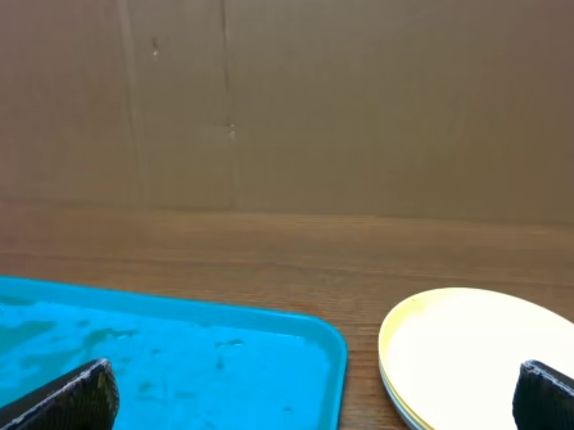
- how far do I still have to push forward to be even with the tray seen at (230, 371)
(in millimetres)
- 188 millimetres.
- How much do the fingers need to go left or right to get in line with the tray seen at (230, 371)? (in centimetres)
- 6.9 centimetres to the left.
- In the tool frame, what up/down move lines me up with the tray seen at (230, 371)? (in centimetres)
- 17.5 centimetres down.
